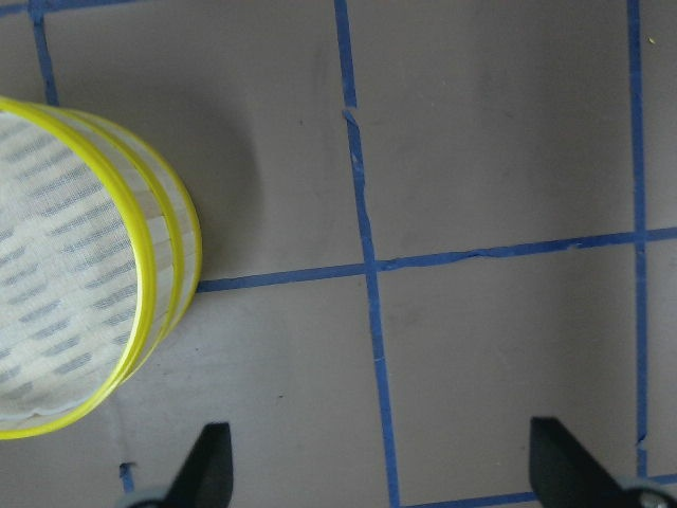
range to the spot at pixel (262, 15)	38.6 centimetres.
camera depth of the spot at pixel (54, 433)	44.2 centimetres.
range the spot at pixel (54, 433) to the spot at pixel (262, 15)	40.9 centimetres.
